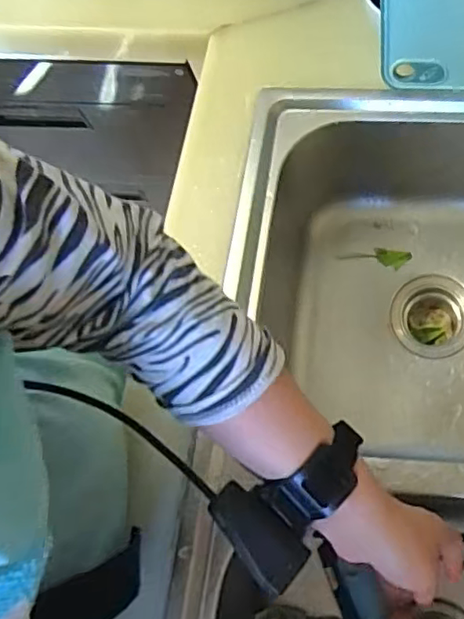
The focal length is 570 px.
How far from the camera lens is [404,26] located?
1.833 ft

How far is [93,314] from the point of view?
34.7 cm

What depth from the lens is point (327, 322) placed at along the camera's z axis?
2.409 feet

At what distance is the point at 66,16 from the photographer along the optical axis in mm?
762

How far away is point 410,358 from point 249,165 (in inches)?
12.04

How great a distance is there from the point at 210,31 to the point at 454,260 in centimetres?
43.4

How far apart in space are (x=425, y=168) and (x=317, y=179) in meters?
0.153

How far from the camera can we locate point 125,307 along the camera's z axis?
13.65 inches

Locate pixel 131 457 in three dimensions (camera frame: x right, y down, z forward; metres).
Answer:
(-0.073, 0.116, 0.544)

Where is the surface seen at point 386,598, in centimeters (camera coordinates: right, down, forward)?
(15.7, 27.2, 58.9)

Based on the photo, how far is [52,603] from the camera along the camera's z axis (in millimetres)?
380

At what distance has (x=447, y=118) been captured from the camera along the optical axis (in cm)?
58.6

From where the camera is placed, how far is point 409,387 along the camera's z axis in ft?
2.246

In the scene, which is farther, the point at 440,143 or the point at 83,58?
the point at 83,58

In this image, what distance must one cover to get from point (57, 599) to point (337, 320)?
0.442 m

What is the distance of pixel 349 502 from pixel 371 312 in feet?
1.188

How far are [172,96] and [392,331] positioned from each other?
484 mm

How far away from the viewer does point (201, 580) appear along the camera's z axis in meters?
0.511

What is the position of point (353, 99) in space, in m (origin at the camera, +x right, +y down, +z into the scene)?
(0.140, -0.243, 0.620)
